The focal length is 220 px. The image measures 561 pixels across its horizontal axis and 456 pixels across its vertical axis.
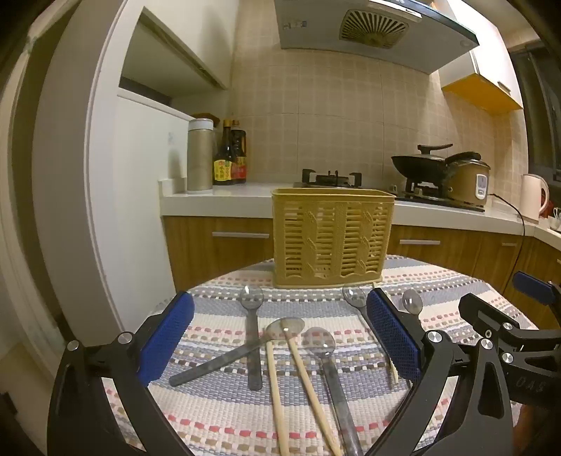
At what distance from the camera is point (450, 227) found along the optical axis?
463 millimetres

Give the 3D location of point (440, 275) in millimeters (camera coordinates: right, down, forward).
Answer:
(325, 87, 341)

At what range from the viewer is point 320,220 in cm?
28.6

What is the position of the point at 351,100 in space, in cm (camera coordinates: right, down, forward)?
(35.7, -65.9, 89.2)

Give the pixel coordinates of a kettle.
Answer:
(533, 196)

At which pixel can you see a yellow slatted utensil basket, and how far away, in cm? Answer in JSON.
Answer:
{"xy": [332, 239], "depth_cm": 29.8}

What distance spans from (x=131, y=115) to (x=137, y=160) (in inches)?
3.99

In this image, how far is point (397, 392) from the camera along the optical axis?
5.33 inches

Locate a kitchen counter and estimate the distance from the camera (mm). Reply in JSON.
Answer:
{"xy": [228, 200], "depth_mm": 479}

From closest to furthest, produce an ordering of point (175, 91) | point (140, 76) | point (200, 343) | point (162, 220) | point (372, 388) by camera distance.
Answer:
point (372, 388) < point (200, 343) < point (162, 220) < point (140, 76) < point (175, 91)

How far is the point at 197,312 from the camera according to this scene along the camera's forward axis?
26.4cm

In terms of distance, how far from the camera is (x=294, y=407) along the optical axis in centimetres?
13.7

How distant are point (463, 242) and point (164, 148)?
897 millimetres

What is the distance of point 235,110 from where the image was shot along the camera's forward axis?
3.088 feet

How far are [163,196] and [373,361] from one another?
542 mm

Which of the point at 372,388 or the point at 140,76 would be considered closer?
the point at 372,388

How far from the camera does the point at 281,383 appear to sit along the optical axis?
16.3cm

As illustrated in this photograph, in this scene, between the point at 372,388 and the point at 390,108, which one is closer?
the point at 372,388

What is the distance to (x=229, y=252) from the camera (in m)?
0.53

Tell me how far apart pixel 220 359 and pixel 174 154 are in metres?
0.54
